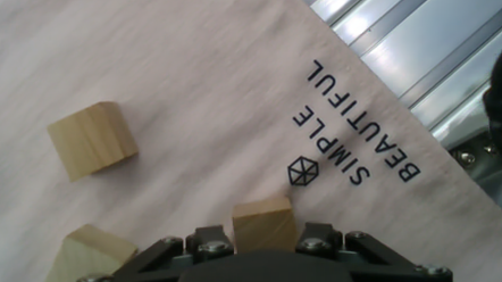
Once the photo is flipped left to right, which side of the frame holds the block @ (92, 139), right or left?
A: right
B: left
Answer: A: right
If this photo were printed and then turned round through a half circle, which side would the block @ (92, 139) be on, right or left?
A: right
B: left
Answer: A: right
